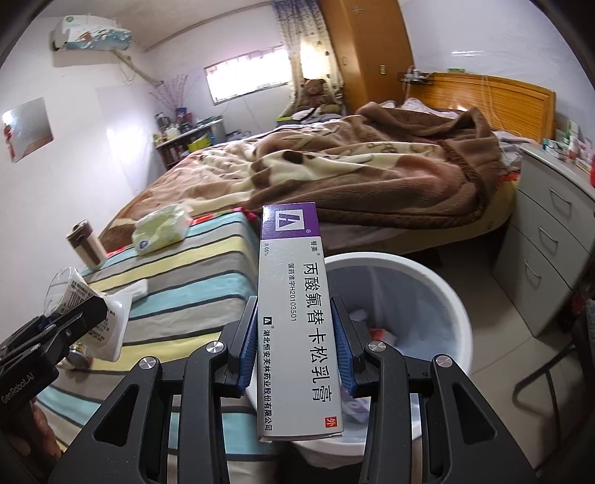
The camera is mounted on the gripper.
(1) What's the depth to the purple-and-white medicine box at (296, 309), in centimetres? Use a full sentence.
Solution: The z-distance from the camera to the purple-and-white medicine box at (296, 309) is 10.3 centimetres.
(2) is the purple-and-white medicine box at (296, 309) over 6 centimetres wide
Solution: No
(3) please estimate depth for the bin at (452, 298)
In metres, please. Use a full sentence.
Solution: From where the picture was taken, the bin at (452, 298) is about 0.199 metres away.
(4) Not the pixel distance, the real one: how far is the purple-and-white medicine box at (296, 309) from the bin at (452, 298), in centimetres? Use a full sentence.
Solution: As the crow flies, the purple-and-white medicine box at (296, 309) to the bin at (452, 298) is 19.9 centimetres.
